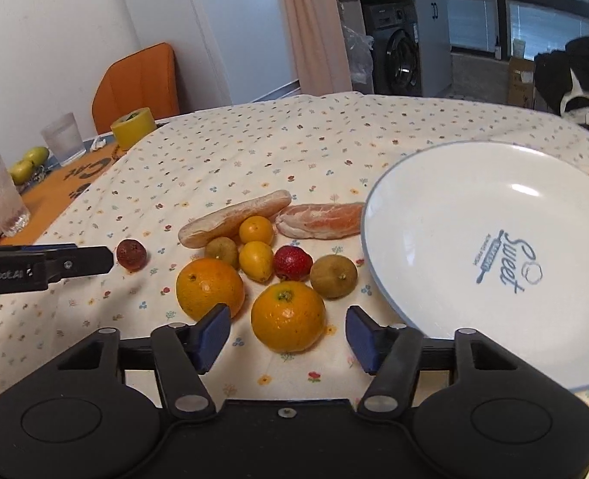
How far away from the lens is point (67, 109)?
3.212ft

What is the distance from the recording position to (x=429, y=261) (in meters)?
0.192

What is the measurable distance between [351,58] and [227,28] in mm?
645

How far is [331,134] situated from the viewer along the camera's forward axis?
36.0cm

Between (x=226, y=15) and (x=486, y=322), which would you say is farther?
(x=226, y=15)

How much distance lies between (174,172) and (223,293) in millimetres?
246

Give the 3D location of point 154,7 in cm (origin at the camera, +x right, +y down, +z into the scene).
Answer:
(-50.1, -83.2, 85.5)

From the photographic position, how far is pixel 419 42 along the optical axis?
1650 millimetres

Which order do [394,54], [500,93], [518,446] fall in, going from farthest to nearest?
[500,93] > [394,54] > [518,446]

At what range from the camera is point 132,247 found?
0.797 feet

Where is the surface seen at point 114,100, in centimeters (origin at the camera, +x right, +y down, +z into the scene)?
(-72.0, -55.5, 106.2)

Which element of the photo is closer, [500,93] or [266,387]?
[266,387]

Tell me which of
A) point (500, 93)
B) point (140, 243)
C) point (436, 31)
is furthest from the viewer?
point (500, 93)

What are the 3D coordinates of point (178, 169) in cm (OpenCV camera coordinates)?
(-14.4, -8.7, 37.5)

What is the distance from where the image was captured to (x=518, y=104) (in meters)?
1.707

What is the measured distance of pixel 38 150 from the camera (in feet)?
2.050

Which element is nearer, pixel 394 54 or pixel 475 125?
pixel 475 125

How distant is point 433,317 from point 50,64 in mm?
1420

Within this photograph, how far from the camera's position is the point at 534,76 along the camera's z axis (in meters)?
0.740

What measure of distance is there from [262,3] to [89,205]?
0.932 meters

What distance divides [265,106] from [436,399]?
509 mm

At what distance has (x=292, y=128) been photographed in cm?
38.1

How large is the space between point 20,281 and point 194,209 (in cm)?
18.8
